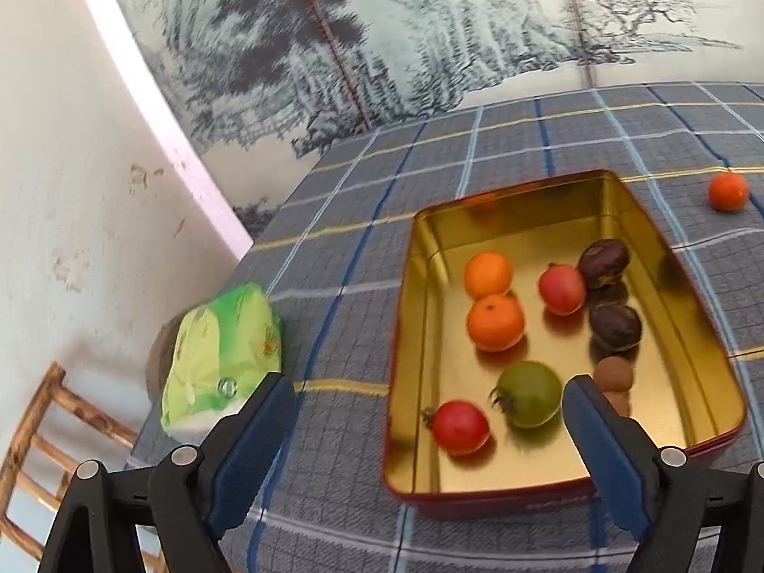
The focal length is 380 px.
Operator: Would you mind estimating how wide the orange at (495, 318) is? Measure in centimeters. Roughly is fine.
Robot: 4 cm
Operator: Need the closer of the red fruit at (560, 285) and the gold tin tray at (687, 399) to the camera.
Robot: the gold tin tray
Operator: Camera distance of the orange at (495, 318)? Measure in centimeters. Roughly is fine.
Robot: 24 cm
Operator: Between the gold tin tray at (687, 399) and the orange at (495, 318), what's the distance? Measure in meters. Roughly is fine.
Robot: 0.13 m
